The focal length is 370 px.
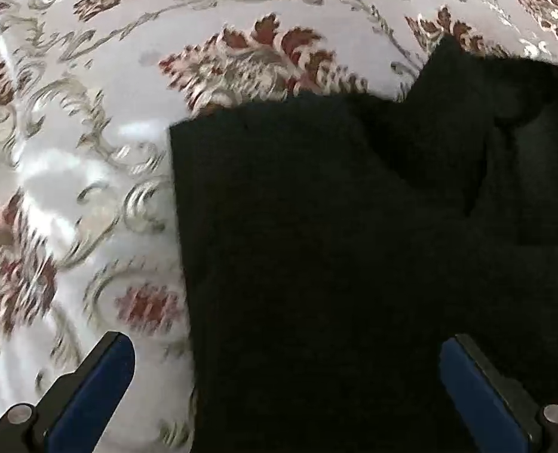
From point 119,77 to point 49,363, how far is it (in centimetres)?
23.0

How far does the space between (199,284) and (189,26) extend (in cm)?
23.4

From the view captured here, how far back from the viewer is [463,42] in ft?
1.357

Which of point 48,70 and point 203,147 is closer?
point 203,147

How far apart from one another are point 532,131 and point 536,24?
0.361 m

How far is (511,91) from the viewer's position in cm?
28.3

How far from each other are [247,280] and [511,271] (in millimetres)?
187

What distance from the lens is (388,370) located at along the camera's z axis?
0.646 ft

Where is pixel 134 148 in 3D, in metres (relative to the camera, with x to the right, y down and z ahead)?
(-0.107, -0.058, 0.253)

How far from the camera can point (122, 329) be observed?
0.211 m

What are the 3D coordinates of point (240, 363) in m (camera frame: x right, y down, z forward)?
(-0.022, 0.077, 0.195)

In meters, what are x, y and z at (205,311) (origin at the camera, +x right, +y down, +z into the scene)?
(-0.042, 0.049, 0.204)

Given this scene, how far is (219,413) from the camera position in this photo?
0.610 feet

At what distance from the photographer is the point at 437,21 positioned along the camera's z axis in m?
0.416

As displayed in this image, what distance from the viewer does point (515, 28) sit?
0.425 m

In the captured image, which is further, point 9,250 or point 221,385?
point 9,250

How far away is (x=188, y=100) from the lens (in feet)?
0.870

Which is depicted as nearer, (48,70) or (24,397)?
(24,397)

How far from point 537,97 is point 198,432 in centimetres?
38.7

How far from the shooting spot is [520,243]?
251 mm

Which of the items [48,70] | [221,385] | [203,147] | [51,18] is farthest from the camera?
[51,18]

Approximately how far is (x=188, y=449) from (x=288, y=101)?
9.37 inches

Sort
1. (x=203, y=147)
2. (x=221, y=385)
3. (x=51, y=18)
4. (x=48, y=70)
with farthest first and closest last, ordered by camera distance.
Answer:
1. (x=51, y=18)
2. (x=48, y=70)
3. (x=203, y=147)
4. (x=221, y=385)
